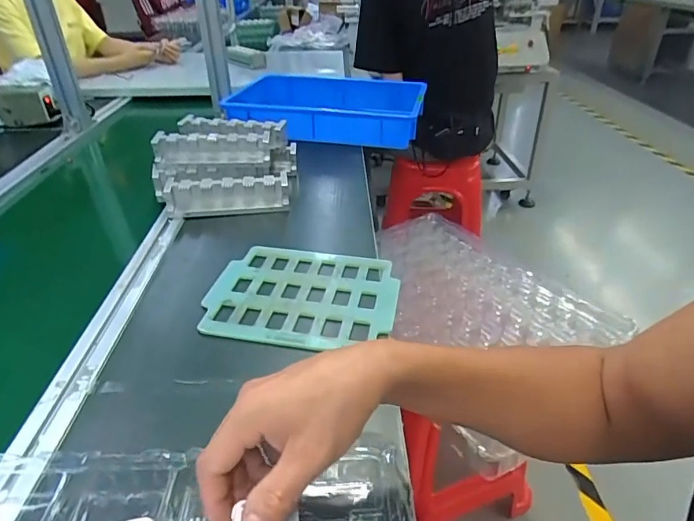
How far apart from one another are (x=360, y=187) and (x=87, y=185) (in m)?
0.731

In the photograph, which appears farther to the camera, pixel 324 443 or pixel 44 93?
pixel 44 93

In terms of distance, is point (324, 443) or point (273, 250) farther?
point (273, 250)

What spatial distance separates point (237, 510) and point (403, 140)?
2.747 ft

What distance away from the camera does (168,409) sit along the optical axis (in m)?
0.429

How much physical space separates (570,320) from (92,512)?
75.4 cm

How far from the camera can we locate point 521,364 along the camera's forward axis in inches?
13.81

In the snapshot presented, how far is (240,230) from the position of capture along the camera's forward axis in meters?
0.774

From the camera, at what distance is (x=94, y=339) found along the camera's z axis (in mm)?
509

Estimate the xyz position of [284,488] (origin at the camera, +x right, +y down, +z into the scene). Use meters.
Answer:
(-0.036, 0.132, 0.268)

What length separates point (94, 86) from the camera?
134.0 cm

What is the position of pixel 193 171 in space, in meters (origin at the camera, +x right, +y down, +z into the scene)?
(-0.258, -0.149, 0.777)

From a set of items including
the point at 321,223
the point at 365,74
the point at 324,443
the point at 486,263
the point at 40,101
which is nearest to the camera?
the point at 324,443

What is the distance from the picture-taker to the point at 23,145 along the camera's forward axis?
113.9 cm

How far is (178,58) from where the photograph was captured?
1.701 metres

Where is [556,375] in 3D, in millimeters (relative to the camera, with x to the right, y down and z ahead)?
(160, 87, 352)

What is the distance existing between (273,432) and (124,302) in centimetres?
37.6

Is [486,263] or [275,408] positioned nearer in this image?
[275,408]

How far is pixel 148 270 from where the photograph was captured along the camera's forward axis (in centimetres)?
62.4

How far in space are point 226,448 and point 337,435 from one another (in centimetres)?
6.6

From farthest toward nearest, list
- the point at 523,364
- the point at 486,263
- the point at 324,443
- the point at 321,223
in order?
the point at 486,263, the point at 321,223, the point at 523,364, the point at 324,443

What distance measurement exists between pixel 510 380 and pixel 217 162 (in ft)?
2.036

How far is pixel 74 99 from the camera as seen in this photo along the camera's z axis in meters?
1.071
